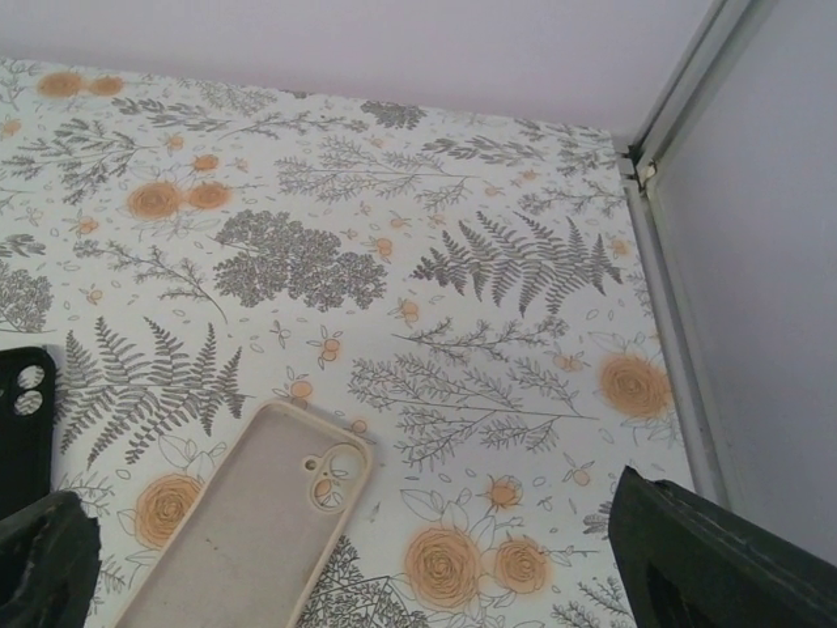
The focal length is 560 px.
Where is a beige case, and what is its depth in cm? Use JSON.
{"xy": [249, 523], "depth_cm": 29.8}
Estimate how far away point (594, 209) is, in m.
0.453
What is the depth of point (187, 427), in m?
0.327
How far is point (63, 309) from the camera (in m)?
0.367
